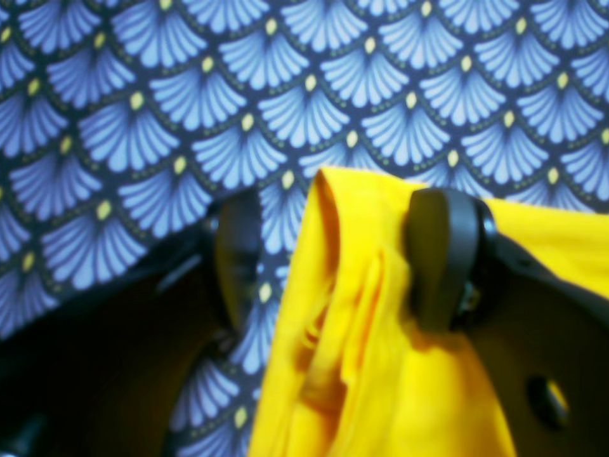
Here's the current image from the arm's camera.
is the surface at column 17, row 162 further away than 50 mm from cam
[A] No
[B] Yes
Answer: [B] Yes
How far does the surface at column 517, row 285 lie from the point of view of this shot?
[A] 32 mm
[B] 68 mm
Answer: [B] 68 mm
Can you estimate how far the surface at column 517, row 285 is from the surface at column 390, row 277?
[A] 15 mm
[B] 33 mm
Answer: [B] 33 mm
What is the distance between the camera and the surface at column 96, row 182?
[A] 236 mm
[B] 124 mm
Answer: [B] 124 mm
